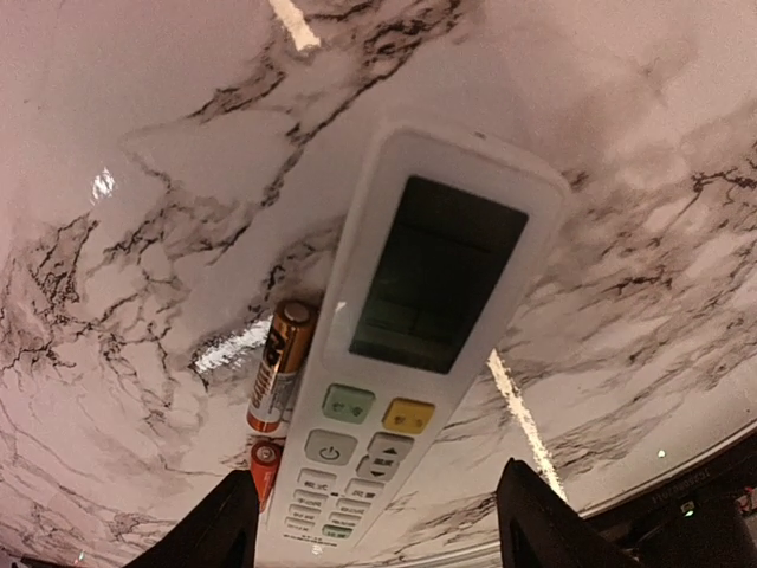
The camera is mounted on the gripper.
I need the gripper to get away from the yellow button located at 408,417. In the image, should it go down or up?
Down.
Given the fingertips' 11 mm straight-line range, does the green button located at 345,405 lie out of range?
Yes.
